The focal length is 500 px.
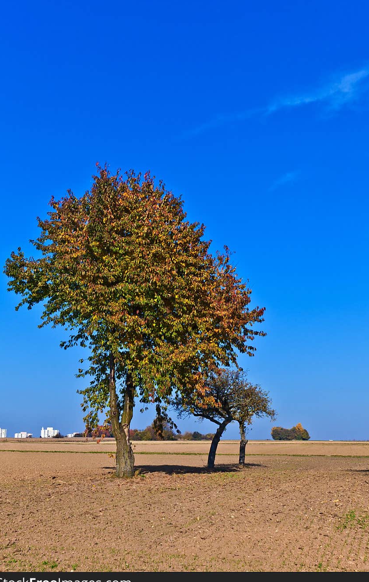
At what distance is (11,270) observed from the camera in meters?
28.0

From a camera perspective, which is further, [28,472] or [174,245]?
[28,472]

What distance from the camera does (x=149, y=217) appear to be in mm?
28036

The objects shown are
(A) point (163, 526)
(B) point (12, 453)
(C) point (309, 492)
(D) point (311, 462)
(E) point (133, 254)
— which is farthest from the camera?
(B) point (12, 453)

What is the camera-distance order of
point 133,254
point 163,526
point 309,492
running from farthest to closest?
point 133,254 → point 309,492 → point 163,526

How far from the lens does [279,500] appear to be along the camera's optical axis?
1993 cm

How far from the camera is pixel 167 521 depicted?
15930 millimetres

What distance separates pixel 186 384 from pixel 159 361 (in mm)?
2633

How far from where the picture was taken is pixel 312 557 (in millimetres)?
11589

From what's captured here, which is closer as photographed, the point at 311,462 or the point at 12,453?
the point at 311,462

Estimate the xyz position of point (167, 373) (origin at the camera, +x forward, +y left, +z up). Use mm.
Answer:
(26139, 886, -4289)

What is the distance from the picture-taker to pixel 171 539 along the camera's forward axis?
13.4 meters

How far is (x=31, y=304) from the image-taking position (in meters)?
29.5

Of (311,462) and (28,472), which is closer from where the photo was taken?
(28,472)

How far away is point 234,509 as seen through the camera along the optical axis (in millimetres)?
18001

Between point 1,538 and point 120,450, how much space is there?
15351 mm

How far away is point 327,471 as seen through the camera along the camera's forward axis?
1437 inches

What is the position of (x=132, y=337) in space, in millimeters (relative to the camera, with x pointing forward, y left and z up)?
(26881, 2772, -2474)

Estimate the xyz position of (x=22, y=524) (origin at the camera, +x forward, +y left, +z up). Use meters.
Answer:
(15.61, 5.07, -7.30)

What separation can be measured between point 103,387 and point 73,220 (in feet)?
32.6
